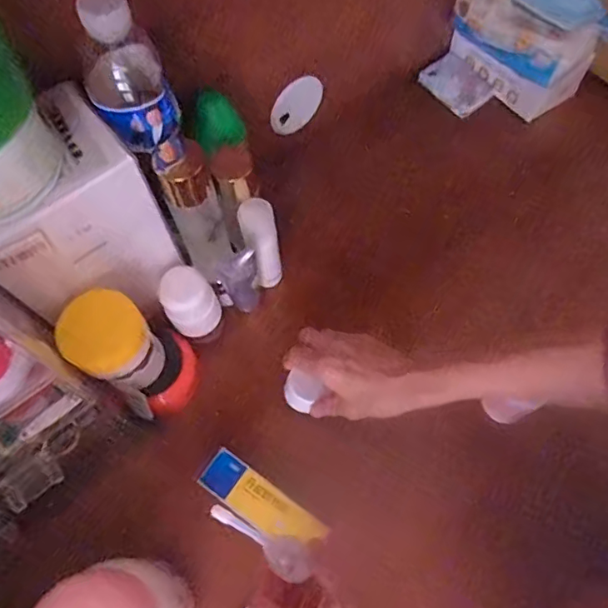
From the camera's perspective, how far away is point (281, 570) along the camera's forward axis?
0.407m

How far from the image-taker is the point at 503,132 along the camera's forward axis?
70.9 cm

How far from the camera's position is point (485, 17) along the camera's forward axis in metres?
0.617

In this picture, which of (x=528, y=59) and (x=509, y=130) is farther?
(x=509, y=130)

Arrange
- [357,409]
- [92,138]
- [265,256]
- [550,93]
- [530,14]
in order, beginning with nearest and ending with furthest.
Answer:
1. [92,138]
2. [357,409]
3. [265,256]
4. [530,14]
5. [550,93]

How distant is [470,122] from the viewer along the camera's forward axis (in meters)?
0.718

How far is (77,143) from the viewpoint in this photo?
0.387 m

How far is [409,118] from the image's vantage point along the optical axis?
710 millimetres

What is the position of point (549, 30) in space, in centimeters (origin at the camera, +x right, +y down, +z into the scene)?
(28.0, -31.2, 60.7)

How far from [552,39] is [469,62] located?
0.414 feet

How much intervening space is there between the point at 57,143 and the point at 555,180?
606 mm

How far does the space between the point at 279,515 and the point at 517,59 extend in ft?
1.907

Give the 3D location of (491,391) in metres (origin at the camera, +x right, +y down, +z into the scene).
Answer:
(0.143, 0.067, 0.405)

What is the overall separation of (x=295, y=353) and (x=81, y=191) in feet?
0.748

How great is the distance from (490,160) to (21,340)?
0.603 m

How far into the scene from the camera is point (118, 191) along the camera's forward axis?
40.5 cm

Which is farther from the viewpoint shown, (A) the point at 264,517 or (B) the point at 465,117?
(B) the point at 465,117

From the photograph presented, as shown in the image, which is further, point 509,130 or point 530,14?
point 509,130

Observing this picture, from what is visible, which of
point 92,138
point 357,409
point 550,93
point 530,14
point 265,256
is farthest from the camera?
point 550,93

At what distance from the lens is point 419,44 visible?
0.719m

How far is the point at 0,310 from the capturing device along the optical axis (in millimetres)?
400

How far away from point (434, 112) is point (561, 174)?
0.186 metres

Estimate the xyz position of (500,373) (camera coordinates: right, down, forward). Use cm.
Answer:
(14.9, 5.3, 40.2)
